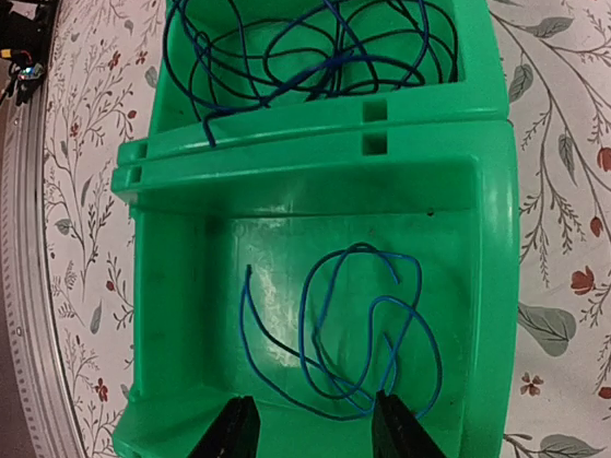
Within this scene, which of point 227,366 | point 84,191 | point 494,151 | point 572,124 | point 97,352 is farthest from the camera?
point 84,191

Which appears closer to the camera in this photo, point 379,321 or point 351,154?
point 351,154

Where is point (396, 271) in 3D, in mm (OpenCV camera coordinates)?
(40, 19, 161)

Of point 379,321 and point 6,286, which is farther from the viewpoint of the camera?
point 6,286

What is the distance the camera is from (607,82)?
12.7 cm

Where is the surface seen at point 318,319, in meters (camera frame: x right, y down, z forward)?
(0.006, 0.043, 0.174)

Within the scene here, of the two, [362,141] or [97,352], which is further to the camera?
[97,352]

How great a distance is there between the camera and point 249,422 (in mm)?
86

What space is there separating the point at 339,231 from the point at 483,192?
0.099 meters

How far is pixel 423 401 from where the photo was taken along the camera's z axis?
0.485 feet

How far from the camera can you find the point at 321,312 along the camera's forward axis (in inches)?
6.85

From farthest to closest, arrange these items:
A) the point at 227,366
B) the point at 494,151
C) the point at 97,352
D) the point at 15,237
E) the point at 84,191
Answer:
the point at 15,237 > the point at 84,191 > the point at 97,352 > the point at 227,366 > the point at 494,151

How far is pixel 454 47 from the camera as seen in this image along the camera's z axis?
156mm

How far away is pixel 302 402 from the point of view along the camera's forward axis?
0.568ft

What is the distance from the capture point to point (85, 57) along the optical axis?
0.321m

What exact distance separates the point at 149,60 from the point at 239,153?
0.720 ft

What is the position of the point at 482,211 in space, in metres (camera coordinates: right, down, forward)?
(0.040, -0.004, 0.078)

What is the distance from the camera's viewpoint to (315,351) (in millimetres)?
173

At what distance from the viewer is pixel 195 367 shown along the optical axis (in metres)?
0.194

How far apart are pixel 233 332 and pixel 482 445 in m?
0.146

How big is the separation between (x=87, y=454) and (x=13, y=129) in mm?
418

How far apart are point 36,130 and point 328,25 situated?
36.7cm

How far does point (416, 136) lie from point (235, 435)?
8.3cm
